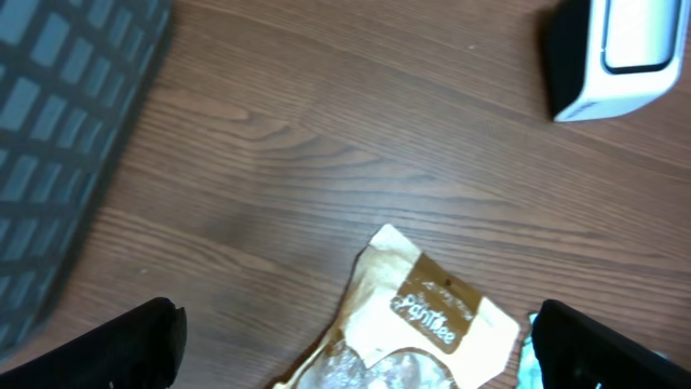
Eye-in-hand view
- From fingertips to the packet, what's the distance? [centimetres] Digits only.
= 22.9
